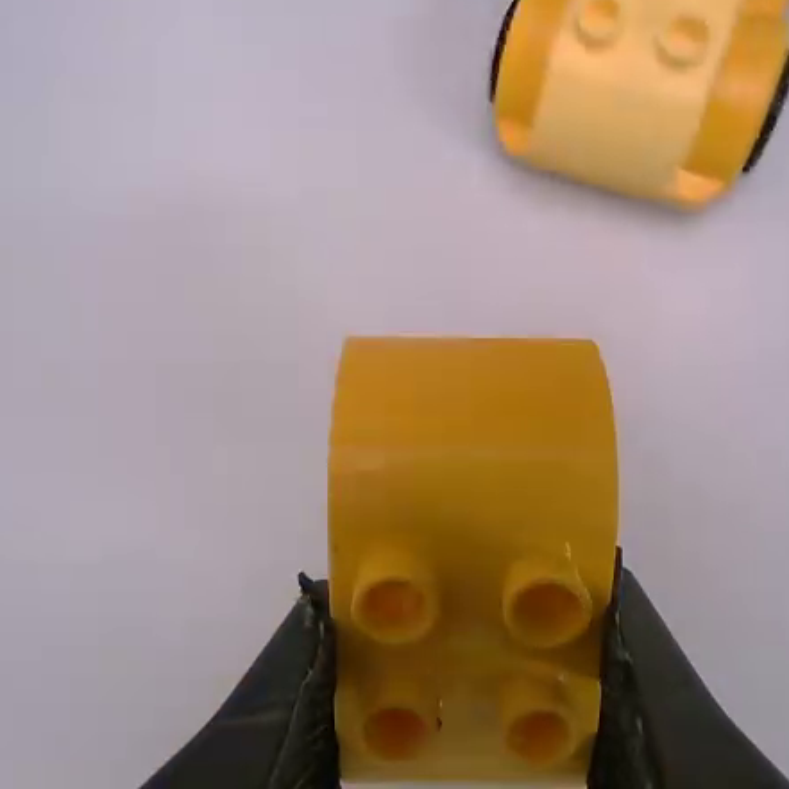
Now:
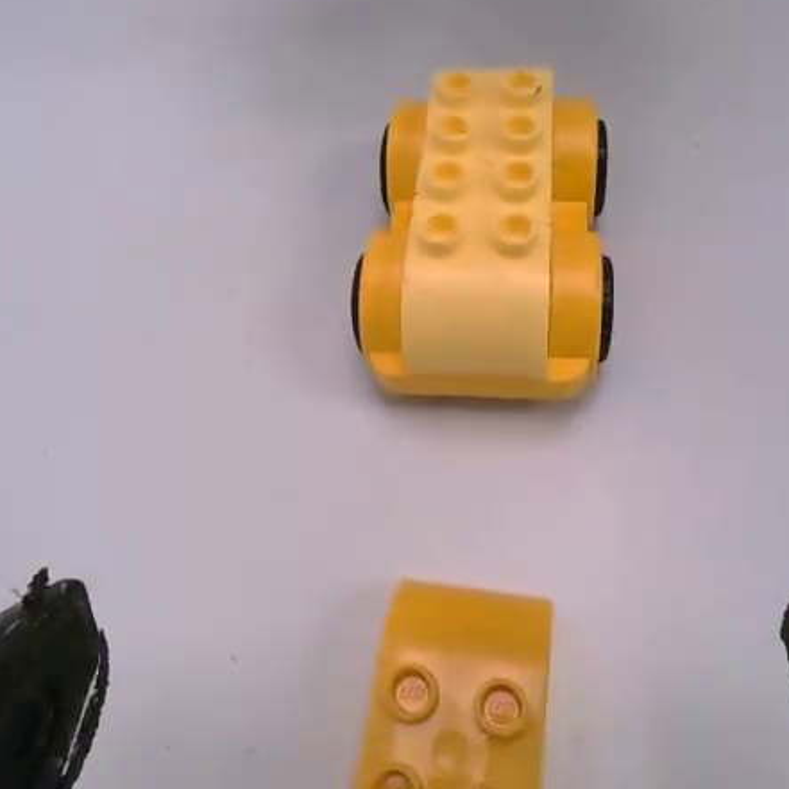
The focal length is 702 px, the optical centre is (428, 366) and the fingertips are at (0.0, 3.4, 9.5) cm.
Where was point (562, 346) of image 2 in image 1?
[701, 162]
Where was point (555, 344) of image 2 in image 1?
[693, 161]
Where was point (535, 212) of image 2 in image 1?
[719, 9]
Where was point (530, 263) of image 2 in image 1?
[690, 79]
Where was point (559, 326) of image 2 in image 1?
[703, 145]
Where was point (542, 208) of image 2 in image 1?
[731, 0]
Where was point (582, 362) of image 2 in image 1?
[717, 183]
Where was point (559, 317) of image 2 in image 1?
[707, 135]
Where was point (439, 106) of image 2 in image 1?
out of view
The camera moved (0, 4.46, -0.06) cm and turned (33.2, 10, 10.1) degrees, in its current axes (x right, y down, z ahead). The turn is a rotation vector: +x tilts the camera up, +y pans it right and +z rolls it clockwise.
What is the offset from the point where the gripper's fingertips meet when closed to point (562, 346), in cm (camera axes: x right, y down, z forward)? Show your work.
Match in image 1: (701, 162)
Lens distortion: small
Without the rotation = (701, 162) rotated by (-33.2, -10, -10.1) degrees = (562, 547)
Disparity in y = 547 - 346 = 201 px
Pixels from centre = 547 - 366 = 181 px
Depth = (focal length * move down - pixels from centre * move ahead) / disparity = (702 * 4.46 - 181 * (-0.06)) / 201 = (3130.92 - (-10.86)) / 201 = 3141.78 / 201 = 15.6 cm
Right of the camera = (x - centre x) * depth / focal length = (562 - 428) * 15.6 / 702 = 3.0 cm
Down from the camera = (y - centre y) * depth / focal length = (346 - 366) * 15.6 / 702 = -0.4 cm
From the fingertips = (right, down, depth) - fingertips = (3.0, -0.4, 15.6) - (0.0, 3.4, 9.5) = (3.0, -3.8, 6.1) cm
If I closed now, would that point be between the fingertips? no
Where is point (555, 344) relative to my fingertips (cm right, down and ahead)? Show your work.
Match in image 1: (693, 161)
Lens distortion: small
Without the rotation = (693, 161) rotated by (-33.2, -10, -10.1) degrees = (554, 547)
Disparity in y = 547 - 344 = 203 px
Pixels from centre = 547 - 366 = 181 px
Depth = (focal length * move down - pixels from centre * move ahead) / disparity = (702 * 4.46 - 181 * (-0.06)) / 203 = (3130.92 - (-10.86)) / 203 = 3141.78 / 203 = 15.5 cm
Right of the camera = (x - centre x) * depth / focal length = (555 - 428) * 15.5 / 702 = 2.8 cm
Down from the camera = (y - centre y) * depth / focal length = (344 - 366) * 15.5 / 702 = -0.5 cm
From the fingertips = (right, down, depth) - fingertips = (2.8, -0.5, 15.5) - (0.0, 3.4, 9.5) = (2.8, -3.9, 6.0) cm
If I closed now, would that point be between the fingertips? no
